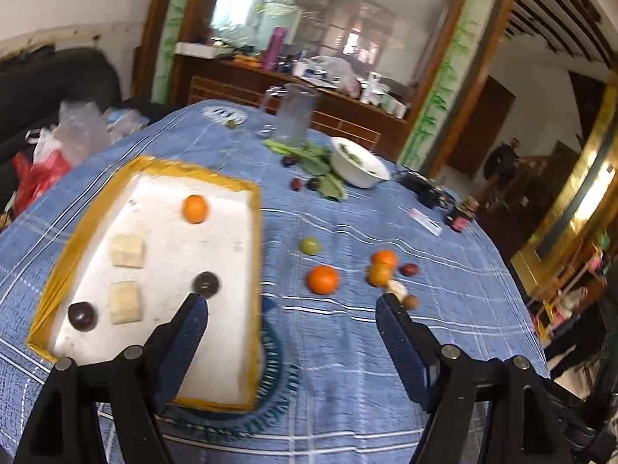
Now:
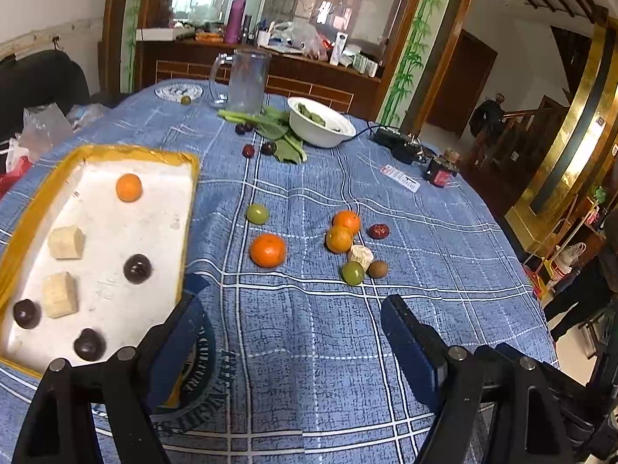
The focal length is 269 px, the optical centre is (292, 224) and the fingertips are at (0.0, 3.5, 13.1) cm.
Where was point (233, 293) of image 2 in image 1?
[293, 314]
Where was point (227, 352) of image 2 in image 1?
[293, 365]
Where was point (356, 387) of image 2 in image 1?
[392, 399]
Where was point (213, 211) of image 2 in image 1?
[273, 239]
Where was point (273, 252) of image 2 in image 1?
[328, 281]
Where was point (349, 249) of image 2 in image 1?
[386, 284]
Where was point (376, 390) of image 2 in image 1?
[407, 402]
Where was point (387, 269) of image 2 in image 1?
[417, 302]
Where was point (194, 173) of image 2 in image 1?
[255, 201]
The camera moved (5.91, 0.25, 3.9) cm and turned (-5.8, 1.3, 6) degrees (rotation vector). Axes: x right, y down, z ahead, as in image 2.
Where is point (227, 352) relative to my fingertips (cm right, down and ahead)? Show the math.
In image 1: (293, 365)
Lens distortion: too large to triangulate
Depth by eye: about 19.0 cm
Right of the camera: about -5.1 cm
Down from the camera: about 10.1 cm
From the fingertips = (right, down, depth) - fingertips = (-5.1, 10.1, 19.0) - (0.0, 3.5, 13.1) = (-5.1, 6.6, 5.9) cm
Between the fingers? no
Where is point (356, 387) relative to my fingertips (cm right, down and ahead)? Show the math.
In image 1: (392, 399)
Lens distortion: too large to triangulate
Depth by eye: about 19.7 cm
Right of the camera: about 5.6 cm
Down from the camera: about 14.1 cm
From the fingertips = (right, down, depth) - fingertips = (5.6, 14.1, 19.7) - (0.0, 3.5, 13.1) = (5.6, 10.6, 6.6) cm
Between the fingers? no
